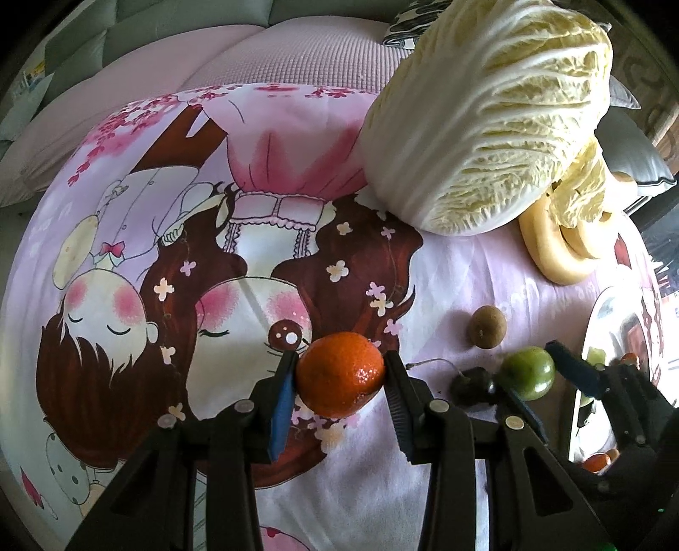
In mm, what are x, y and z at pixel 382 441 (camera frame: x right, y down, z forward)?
(25, 85, 129)

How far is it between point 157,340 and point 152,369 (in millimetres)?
19

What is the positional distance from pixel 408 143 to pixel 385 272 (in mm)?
80

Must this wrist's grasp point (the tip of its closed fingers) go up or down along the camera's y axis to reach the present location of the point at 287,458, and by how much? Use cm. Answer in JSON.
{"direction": "down", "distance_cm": 5.8}

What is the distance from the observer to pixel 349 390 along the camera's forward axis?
9.9 centimetres

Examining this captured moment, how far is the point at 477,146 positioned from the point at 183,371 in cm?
19.1

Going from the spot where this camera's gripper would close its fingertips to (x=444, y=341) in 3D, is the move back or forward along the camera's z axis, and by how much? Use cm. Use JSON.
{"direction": "forward", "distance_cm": 1.9}

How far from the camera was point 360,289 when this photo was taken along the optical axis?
15.6 centimetres

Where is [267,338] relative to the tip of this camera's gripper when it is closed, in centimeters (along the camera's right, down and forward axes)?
(-4.0, -0.8, 1.2)

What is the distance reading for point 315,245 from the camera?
0.532 feet

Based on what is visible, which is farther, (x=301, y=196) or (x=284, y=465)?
(x=301, y=196)

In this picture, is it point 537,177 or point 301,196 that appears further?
point 301,196

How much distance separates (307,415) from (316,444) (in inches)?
0.71

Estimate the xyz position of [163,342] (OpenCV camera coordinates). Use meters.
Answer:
(-0.107, 0.031, 0.131)

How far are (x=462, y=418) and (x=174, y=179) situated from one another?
9.12 inches

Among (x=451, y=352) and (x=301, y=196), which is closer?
(x=451, y=352)

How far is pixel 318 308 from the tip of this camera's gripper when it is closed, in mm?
34

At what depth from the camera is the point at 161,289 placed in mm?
137

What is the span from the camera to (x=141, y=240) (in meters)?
0.140

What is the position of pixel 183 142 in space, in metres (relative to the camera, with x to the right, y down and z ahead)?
(-0.144, -0.138, 0.181)

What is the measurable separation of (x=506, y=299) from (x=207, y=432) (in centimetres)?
19.4

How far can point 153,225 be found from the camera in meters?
0.144

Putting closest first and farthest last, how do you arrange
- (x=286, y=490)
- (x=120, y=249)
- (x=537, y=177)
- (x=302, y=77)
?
1. (x=537, y=177)
2. (x=286, y=490)
3. (x=120, y=249)
4. (x=302, y=77)

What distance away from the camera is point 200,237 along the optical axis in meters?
0.149

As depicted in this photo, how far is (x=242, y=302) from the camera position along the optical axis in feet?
0.477

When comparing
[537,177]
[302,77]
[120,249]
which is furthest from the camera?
[302,77]

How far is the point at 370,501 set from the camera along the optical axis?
4.52 inches
